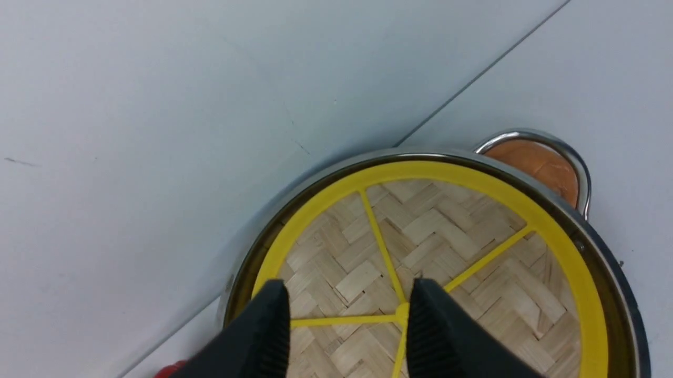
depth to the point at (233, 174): 0.30 meters.
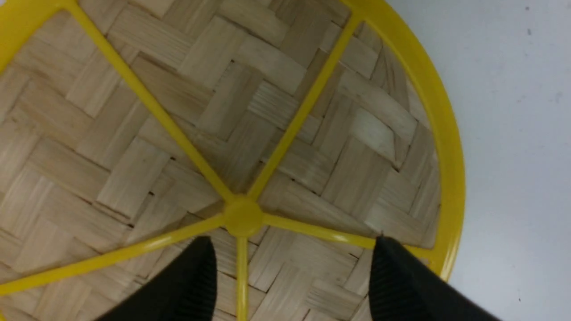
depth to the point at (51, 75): 0.14 meters.
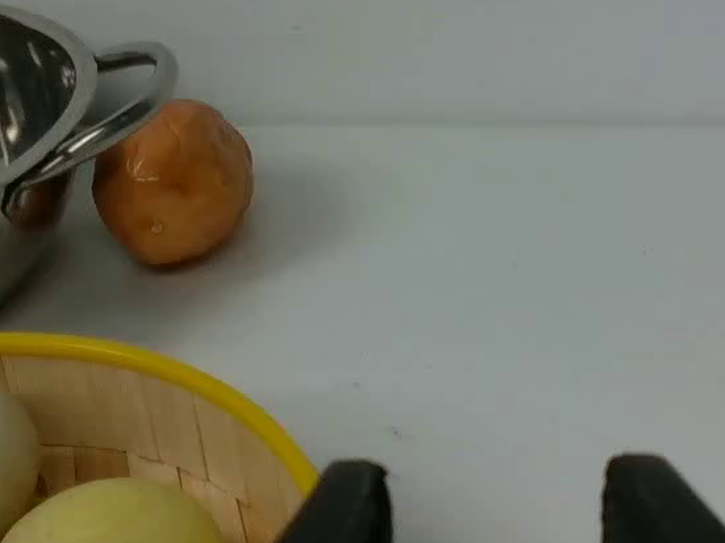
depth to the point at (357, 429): 0.38 meters.
